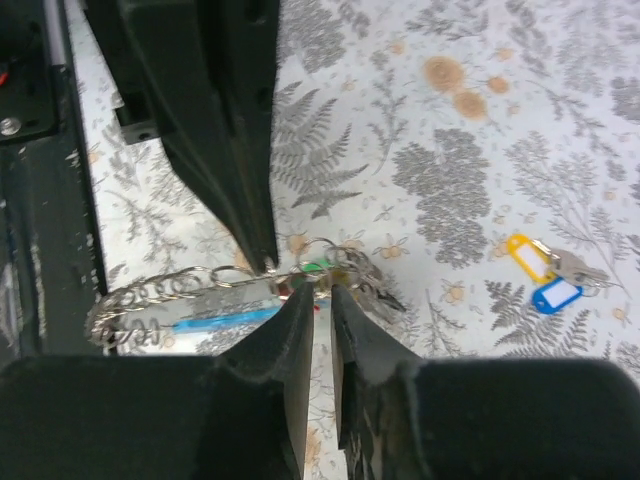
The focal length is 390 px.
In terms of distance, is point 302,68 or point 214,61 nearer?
point 214,61

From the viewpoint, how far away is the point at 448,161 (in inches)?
13.85

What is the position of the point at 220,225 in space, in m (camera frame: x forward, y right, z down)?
(0.325, -0.085, -0.016)

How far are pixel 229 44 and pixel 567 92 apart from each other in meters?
0.37

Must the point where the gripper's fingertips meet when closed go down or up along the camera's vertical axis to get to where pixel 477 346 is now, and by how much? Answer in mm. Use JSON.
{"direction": "down", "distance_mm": 63}

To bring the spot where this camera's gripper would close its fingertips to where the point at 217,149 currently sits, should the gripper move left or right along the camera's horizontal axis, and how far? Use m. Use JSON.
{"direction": "left", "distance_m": 0.041}

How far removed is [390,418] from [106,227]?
0.33 m

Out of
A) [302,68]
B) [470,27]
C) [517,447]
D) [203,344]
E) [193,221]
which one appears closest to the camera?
[517,447]

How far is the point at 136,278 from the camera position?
31.0cm

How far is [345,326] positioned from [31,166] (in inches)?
13.81

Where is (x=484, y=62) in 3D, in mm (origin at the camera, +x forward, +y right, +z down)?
(382, 158, -179)

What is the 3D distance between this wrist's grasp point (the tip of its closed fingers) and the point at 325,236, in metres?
0.18

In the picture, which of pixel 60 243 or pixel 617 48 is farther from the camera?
pixel 617 48

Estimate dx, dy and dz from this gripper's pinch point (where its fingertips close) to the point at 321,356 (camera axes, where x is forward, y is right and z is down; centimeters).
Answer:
(15.3, -0.1, 6.8)

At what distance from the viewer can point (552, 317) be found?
32.0cm

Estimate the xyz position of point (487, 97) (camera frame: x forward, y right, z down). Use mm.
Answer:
(372, 157, -141)

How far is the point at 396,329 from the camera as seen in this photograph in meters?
0.31

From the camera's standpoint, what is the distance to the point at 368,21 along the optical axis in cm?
38.7

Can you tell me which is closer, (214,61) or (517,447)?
(517,447)

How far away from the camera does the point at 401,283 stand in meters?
0.32

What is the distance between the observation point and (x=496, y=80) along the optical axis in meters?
0.38

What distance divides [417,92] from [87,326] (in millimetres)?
347

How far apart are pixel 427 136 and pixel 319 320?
0.19 m

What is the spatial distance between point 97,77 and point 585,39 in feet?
1.58

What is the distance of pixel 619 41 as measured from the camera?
1.307 feet

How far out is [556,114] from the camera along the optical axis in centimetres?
37.1

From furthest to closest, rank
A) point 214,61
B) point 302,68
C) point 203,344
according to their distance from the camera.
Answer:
1. point 302,68
2. point 203,344
3. point 214,61
